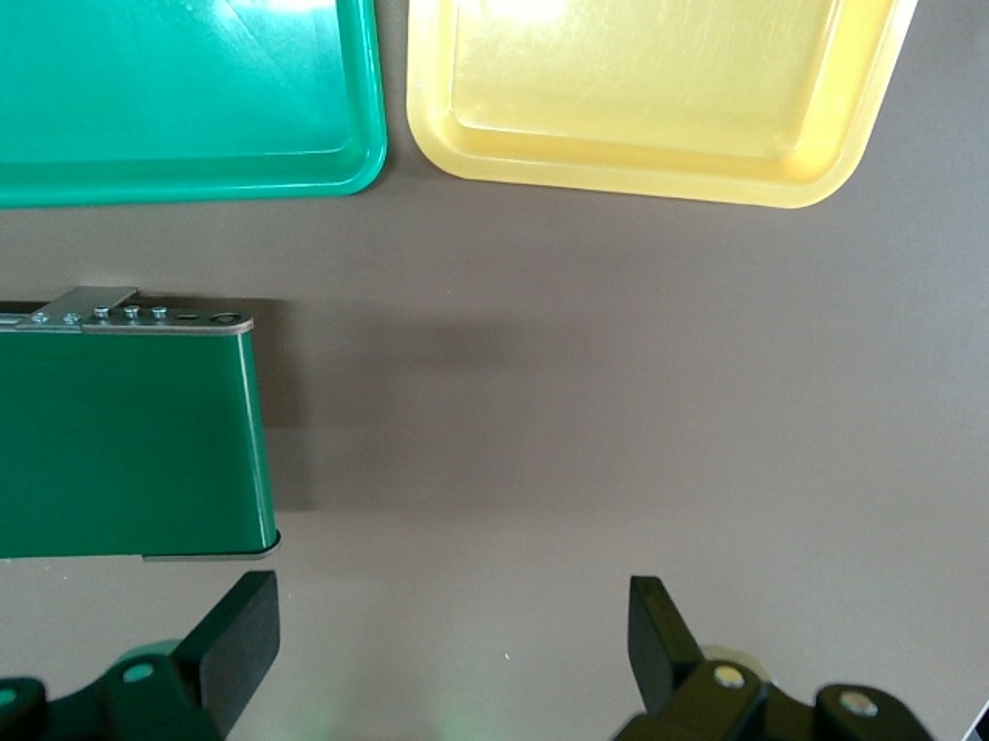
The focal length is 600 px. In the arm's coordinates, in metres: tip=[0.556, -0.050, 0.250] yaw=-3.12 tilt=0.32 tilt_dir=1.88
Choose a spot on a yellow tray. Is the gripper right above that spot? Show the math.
Yellow tray: pixel (649, 93)
Spot straight below the gripper: (440, 308)
Error right in the picture ≈ 0.128 m
Error up in the picture ≈ 0.127 m
Picture right, in the arm's axes = (cos(yaw), sin(yaw)) = (cos(-3.12), sin(-3.12)) = (-1.000, -0.022)
Picture up, in the arm's axes = (-sin(yaw), cos(yaw)) = (0.022, -1.000)
Move = error right × picture right + error up × picture up = 0.128 × (-1.000, -0.022) + 0.127 × (0.022, -1.000) = (-0.125, -0.130) m
Target = tip + move = (0.556, -0.050) + (-0.125, -0.130) = (0.431, -0.180) m
Distance to move = √((-0.125)² + (-0.130)²) = 0.180 m
Lined up (within 0.02 m)? 0.180 ≥ 0.02, so no
